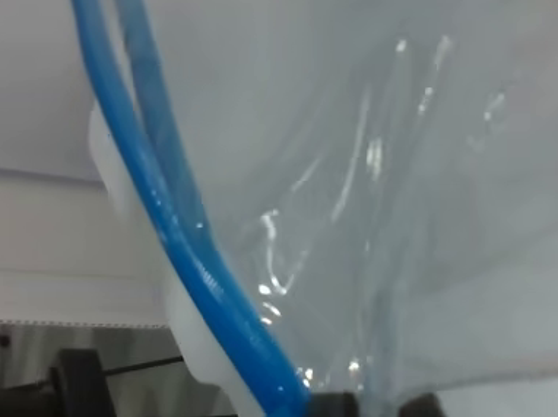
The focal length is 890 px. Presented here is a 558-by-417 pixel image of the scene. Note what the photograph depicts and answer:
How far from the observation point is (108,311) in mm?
1341

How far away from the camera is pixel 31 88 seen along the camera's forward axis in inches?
35.86

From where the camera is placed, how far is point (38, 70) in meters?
0.893

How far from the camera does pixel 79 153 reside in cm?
99.1

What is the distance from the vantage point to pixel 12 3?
0.828 m

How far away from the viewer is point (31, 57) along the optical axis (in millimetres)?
879

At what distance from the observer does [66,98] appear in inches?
36.28

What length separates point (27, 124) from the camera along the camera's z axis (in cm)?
95.5

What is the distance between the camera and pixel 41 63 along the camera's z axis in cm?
88.4
